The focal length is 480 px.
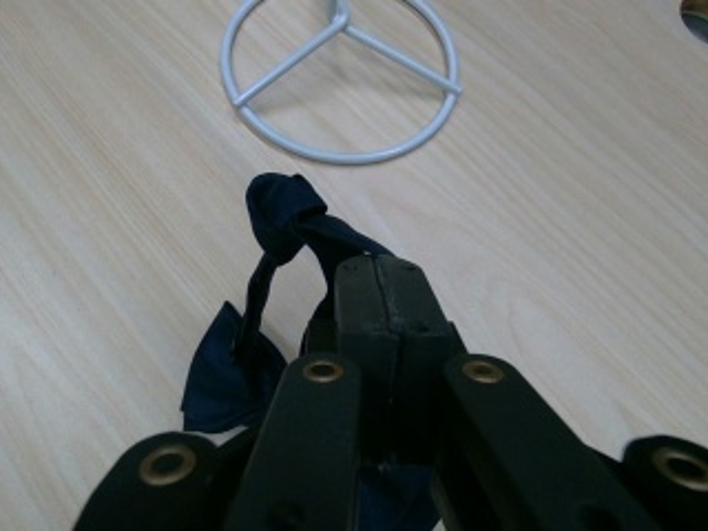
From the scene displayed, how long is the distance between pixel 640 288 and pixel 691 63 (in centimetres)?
16.4

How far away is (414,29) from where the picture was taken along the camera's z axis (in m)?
0.29

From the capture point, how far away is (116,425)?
0.20 meters

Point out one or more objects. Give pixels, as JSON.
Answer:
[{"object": "dark bow tie", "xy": [293, 222]}]

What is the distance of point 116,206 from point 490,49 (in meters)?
0.23

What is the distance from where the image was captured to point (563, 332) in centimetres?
23.8

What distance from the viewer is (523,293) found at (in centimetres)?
24.2

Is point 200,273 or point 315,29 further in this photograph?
point 315,29

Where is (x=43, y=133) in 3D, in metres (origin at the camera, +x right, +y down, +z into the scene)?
(-0.159, -0.067, 0.237)

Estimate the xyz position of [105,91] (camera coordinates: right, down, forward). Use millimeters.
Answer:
(-133, -93, 250)

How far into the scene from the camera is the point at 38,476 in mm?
185

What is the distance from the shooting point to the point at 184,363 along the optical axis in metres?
0.21

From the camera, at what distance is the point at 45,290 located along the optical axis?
0.21m

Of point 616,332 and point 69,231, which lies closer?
point 69,231

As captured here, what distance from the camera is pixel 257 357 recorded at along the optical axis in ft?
0.69

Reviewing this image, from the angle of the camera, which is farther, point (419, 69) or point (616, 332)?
point (419, 69)

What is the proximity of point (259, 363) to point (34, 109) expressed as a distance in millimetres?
179

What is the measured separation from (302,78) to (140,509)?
0.25m
